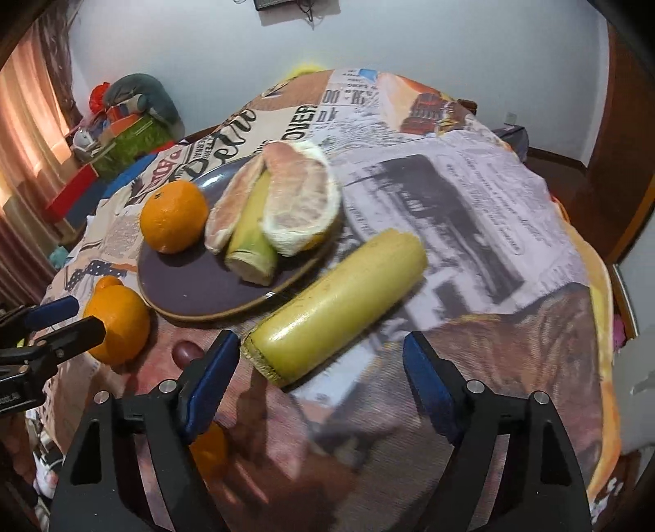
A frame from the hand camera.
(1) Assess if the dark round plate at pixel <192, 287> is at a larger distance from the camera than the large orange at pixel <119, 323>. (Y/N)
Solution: Y
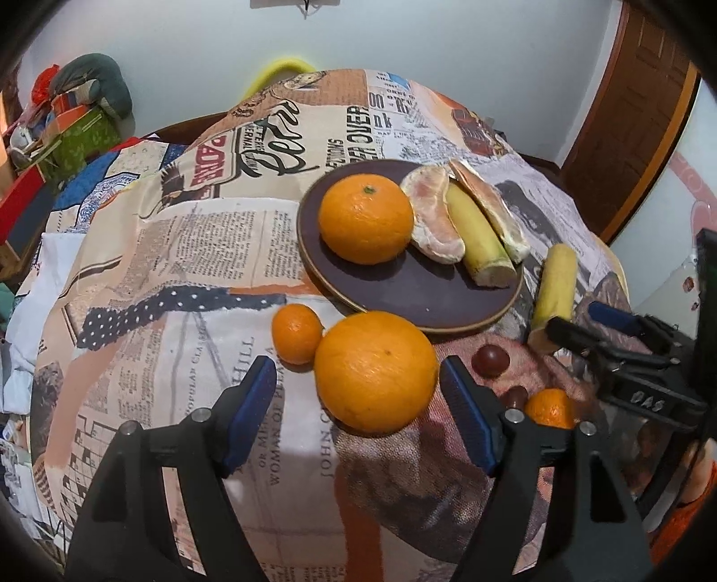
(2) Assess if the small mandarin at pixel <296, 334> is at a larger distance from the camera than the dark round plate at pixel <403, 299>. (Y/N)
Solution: N
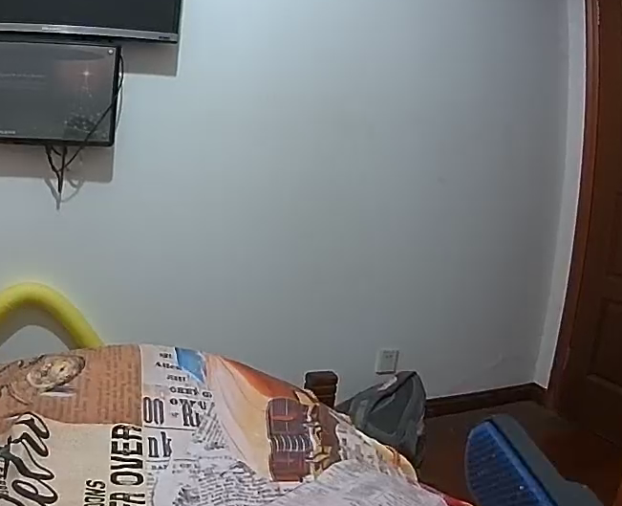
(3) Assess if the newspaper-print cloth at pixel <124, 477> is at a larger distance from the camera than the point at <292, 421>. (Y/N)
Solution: N
